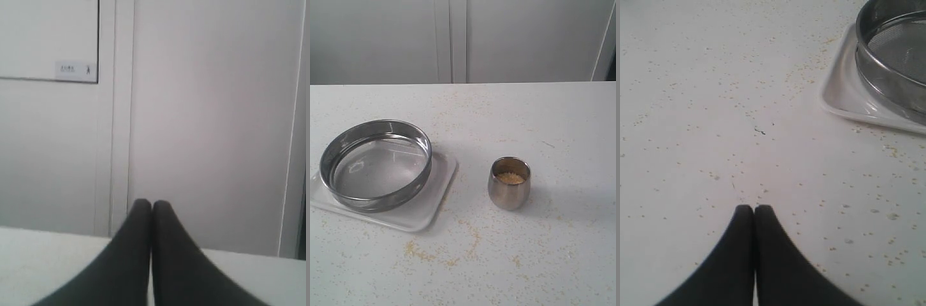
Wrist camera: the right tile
Please state the horizontal and vertical adjustment that aligns the gripper's axis with the white tray at x=838, y=91.
[a] left: 3.7 in; up: 0.0 in
[b] right: 3.7 in; up: 0.0 in
-> b
Relative to my gripper, is the sieve at x=894, y=73 on the left or the right?
[a] right
[b] left
-> a
Ignoring left-right and up-down, how far ahead of the fingers along the approach axis is the white tray at x=838, y=91?
[a] 9.6 in
[b] 5.6 in
-> a
How far ahead of the fingertips, in the direction they point, is the sieve at x=894, y=73?
[a] 3.5 in
[b] 36.3 in
[c] 16.6 in
[d] 7.6 in
-> d
Point the gripper at the sieve at x=894, y=73: going by the camera picture, up or down?
[a] down
[b] up
-> b
